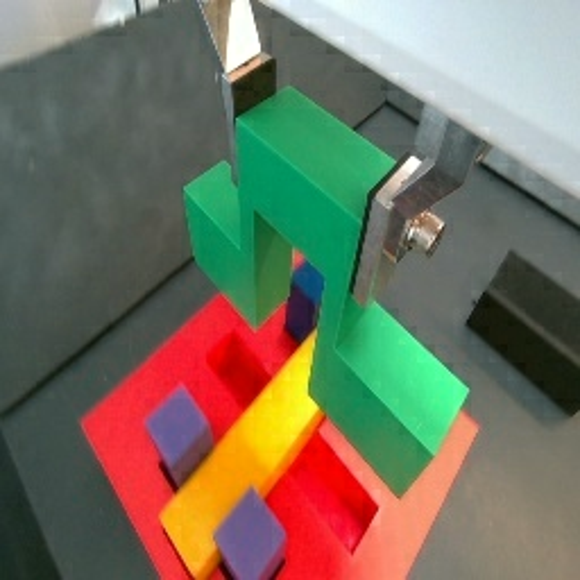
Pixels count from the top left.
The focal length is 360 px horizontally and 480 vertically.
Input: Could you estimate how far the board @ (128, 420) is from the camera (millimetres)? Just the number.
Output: 281
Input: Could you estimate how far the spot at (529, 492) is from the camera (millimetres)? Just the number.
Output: 319
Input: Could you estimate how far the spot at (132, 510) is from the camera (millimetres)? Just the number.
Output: 250
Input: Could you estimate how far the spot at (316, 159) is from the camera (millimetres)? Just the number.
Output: 132
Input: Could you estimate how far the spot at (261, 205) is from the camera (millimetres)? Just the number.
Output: 155
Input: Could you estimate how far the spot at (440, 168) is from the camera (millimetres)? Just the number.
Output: 93
